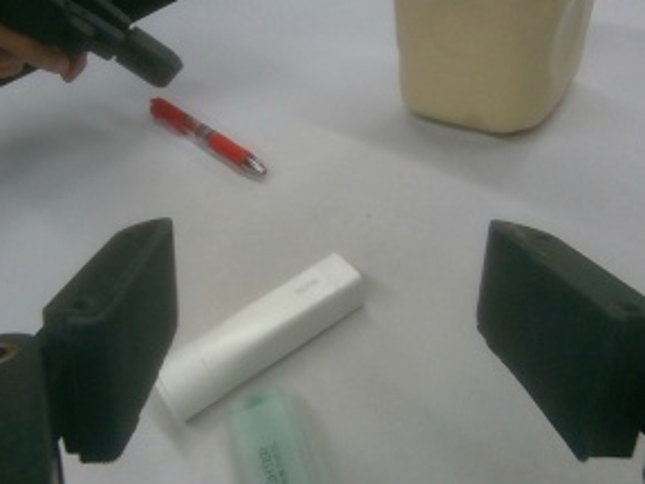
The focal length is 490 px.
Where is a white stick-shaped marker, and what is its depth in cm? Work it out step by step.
Location: (265, 330)
Endpoints: (163, 397), (357, 269)
Size in pixels = sqrt((357 - 163)^2 + (397 - 269)^2) = 232 px
Physical size ≈ 8.8 cm
Depth = focal length * physical size / size in pixels = 490 * 8.8 / 232 = 18.6 cm
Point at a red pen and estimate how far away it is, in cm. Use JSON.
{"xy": [209, 137], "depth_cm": 31.7}
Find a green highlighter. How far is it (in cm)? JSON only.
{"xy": [274, 444], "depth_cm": 15.9}
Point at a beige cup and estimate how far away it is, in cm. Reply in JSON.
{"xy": [491, 32], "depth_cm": 22.7}
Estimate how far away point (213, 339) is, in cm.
18.5
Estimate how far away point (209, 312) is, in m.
0.224
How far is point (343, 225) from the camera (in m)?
0.246
